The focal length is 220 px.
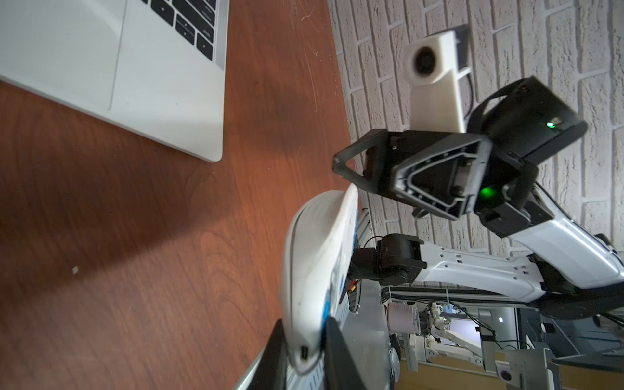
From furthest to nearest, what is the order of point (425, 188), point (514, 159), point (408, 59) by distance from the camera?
point (514, 159), point (408, 59), point (425, 188)

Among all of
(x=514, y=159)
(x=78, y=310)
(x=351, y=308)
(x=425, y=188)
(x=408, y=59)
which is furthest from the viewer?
(x=351, y=308)

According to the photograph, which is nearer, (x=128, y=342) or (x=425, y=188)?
(x=128, y=342)

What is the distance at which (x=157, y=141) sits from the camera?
0.524 ft

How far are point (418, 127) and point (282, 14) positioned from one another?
308mm

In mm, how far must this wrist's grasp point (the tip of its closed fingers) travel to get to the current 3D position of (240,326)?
151

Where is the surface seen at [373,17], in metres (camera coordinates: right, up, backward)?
(0.186, 0.484, -0.621)

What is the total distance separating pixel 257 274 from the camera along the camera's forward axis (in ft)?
0.794

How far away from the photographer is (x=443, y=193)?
0.598 ft

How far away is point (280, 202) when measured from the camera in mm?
297

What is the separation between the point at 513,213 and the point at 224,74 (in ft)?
1.171

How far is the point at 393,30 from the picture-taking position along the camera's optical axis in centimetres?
60.5

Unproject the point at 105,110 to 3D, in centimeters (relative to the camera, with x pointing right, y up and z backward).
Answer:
(-12.4, 5.1, -13.3)

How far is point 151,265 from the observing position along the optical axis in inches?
5.96

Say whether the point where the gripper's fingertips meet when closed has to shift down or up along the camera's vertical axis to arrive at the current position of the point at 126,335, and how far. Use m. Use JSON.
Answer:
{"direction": "down", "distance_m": 0.028}

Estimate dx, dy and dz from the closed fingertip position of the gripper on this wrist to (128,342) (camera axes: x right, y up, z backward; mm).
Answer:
(-112, -33, -40)

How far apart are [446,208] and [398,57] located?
596 millimetres

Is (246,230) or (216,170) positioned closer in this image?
(216,170)

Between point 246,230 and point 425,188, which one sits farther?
point 246,230

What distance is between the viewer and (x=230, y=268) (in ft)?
0.691

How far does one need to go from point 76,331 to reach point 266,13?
0.388 meters

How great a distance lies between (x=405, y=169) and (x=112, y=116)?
0.647 ft

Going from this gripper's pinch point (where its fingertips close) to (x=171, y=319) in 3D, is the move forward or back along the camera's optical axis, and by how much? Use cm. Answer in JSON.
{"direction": "forward", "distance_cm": 6.4}

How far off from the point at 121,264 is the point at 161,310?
0.041 m

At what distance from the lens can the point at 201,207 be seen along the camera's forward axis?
191mm

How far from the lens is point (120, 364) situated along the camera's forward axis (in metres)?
0.131

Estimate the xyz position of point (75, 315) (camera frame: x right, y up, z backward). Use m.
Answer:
(-0.125, -0.058, -0.117)
